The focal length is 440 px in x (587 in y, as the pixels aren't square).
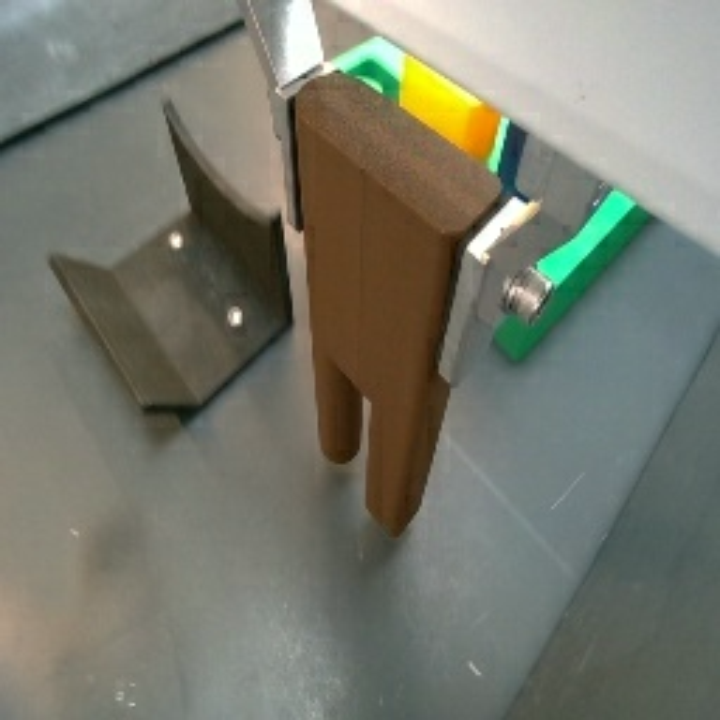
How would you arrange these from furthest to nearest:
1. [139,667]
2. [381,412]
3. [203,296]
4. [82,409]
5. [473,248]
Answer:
[203,296] > [82,409] > [139,667] > [381,412] > [473,248]

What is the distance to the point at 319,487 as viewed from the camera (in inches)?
10.12

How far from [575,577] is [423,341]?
172mm

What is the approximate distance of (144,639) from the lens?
0.220 meters

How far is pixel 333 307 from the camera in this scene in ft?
0.529

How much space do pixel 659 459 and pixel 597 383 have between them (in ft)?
0.168

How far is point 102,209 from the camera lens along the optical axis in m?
0.357

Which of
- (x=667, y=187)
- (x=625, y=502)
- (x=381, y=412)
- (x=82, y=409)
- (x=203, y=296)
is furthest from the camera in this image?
(x=203, y=296)

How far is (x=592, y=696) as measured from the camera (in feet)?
0.613

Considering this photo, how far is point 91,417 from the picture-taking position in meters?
0.274

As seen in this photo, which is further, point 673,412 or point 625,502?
point 673,412

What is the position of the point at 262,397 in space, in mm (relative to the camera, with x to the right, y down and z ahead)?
(-57, 17, 283)

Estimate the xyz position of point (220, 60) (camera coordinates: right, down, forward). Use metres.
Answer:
(-0.137, -0.237, 0.456)

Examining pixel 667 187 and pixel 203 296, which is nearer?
pixel 667 187

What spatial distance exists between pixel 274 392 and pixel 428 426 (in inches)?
5.71

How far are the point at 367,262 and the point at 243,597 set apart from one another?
163mm

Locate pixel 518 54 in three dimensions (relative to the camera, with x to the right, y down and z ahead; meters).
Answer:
(0.027, -0.037, 0.071)

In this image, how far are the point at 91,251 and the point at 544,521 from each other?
34.8cm

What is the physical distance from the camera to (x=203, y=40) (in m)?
0.468

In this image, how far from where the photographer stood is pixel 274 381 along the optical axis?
0.288m

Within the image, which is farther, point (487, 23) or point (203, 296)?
point (203, 296)

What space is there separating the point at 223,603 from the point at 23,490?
13.2 cm

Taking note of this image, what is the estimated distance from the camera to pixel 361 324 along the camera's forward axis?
15.2cm
